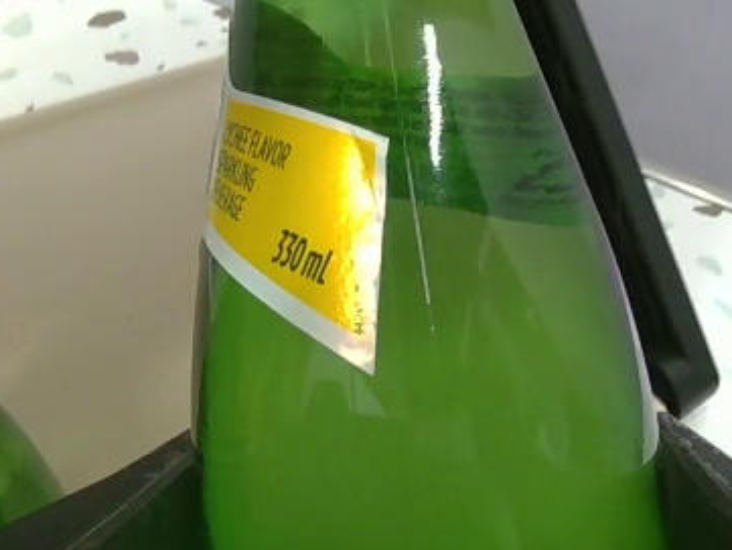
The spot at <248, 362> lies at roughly 9.5 cm from the camera.
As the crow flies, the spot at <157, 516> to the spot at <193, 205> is 19.7 cm.
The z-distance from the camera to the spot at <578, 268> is 9.4 cm.
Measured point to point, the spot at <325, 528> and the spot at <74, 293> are 19.7 cm apart.
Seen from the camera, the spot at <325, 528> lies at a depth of 9.0 cm.
